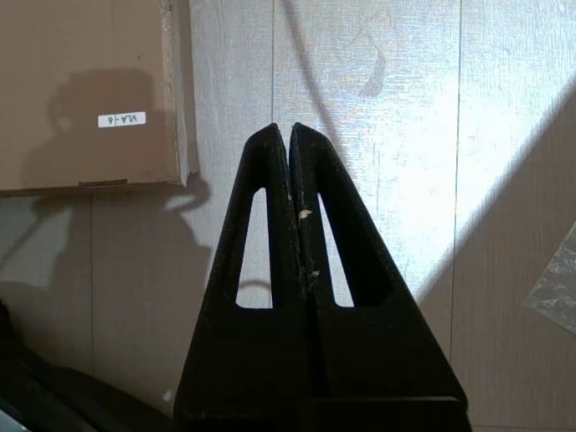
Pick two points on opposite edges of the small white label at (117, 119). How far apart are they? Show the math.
Actual size ≈ 4.6 cm
Edge pixels: (97, 122), (147, 117)
Size in the image = √((147 − 97)² + (122 − 117)²) = 50 px
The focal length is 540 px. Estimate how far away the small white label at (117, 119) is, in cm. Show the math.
Depth = focal length × actual size / size in the image = 540 × 4.6 / 50 = 49.7 cm
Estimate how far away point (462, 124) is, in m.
0.66
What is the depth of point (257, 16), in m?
0.66
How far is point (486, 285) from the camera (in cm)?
63.7
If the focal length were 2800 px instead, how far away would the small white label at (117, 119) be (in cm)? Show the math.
Depth = focal length × actual size / size in the image = 2800 × 4.6 / 50 = 257.6 cm
